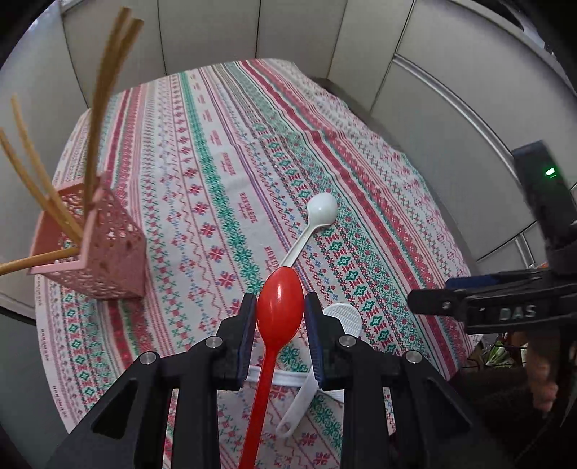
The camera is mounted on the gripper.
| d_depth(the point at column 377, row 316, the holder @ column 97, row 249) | 9.5 centimetres. |
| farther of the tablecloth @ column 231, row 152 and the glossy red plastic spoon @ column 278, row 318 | The tablecloth. |
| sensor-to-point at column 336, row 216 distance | 24.6 centimetres. |
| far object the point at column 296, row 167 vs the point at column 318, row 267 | The point at column 296, row 167. |
